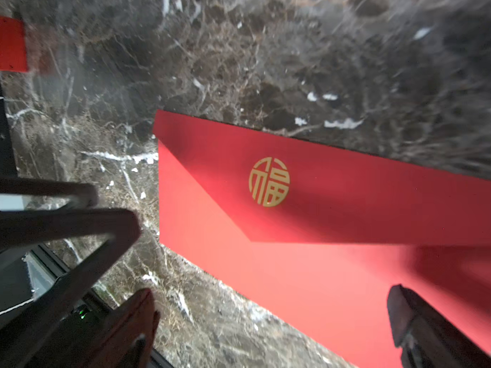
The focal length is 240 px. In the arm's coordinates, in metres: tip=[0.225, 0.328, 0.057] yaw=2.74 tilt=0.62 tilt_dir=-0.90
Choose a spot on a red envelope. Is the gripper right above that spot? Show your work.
Red envelope: pixel (323, 284)
Where the gripper would land: (315, 247)
Gap right in the image: about 0.005 m
Gap up in the image: about -0.020 m
Image right, in the arm's axes = (cos(yaw), sin(yaw)) = (cos(2.74), sin(2.74)) = (-0.920, 0.391)
Image up, in the arm's axes = (-sin(yaw), cos(yaw)) = (-0.391, -0.920)
Move = gap right * image right + gap up * image up = 0.005 * (-0.920, 0.391) + (-0.020) * (-0.391, -0.920) = (0.003, 0.020) m
New position = tip + move = (0.225, 0.328) + (0.003, 0.020) = (0.228, 0.348) m
Length of the move = sqrt(0.003^2 + 0.020^2) = 0.02022 m
Lined up (within 0.02 m)? 0.02022 >= 0.02, so no
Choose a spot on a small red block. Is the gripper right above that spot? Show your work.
Small red block: pixel (2, 29)
Where the gripper would land: (315, 247)
Gap right in the image: about -0.390 m
Gap up in the image: about 0.158 m
Image right, in the arm's axes = (cos(yaw), sin(yaw)) = (cos(2.74), sin(2.74)) = (-0.920, 0.391)
Image up, in the arm's axes = (-sin(yaw), cos(yaw)) = (-0.391, -0.920)
Move = gap right * image right + gap up * image up = -0.390 * (-0.920, 0.391) + 0.158 * (-0.391, -0.920) = (0.297, -0.298) m
New position = tip + move = (0.225, 0.328) + (0.297, -0.298) = (0.522, 0.030) m
Length of the move = sqrt(0.297^2 + (-0.298)^2) = 0.421 m
Lined up (within 0.02 m)? 0.421 >= 0.02, so no
